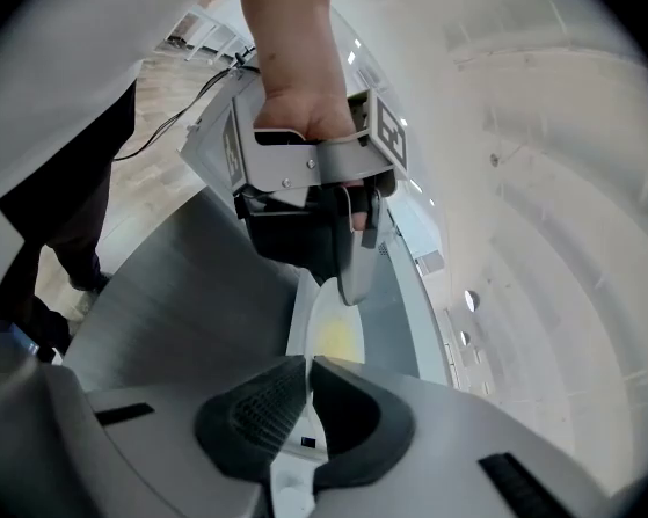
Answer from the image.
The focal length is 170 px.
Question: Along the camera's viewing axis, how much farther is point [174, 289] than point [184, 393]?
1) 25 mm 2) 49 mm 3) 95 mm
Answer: 2

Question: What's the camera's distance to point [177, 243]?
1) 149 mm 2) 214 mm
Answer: 2

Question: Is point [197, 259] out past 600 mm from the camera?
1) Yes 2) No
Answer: 2

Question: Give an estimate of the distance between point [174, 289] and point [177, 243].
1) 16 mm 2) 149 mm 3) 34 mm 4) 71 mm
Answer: 4

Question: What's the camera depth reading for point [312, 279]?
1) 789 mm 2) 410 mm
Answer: 2

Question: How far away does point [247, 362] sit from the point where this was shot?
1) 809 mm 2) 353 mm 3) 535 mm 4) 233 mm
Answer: 4

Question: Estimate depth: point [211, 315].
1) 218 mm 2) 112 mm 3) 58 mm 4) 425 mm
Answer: 1

